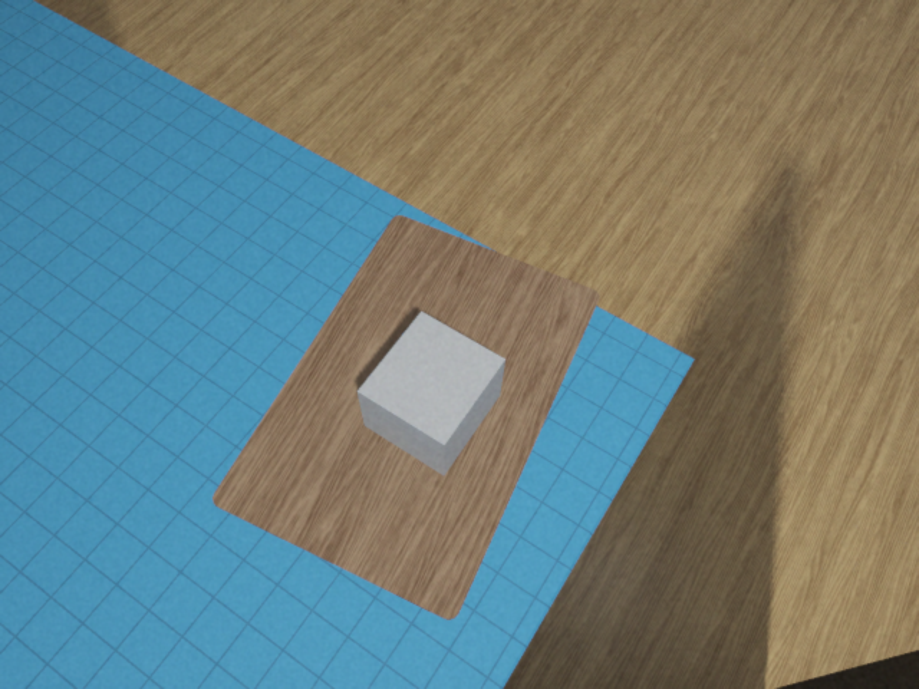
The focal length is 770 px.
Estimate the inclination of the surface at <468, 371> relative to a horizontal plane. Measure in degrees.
Approx. 0 deg.
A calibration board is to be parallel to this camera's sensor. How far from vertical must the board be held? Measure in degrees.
Approx. 61 deg.
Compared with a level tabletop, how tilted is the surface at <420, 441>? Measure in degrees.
Approx. 90 deg.
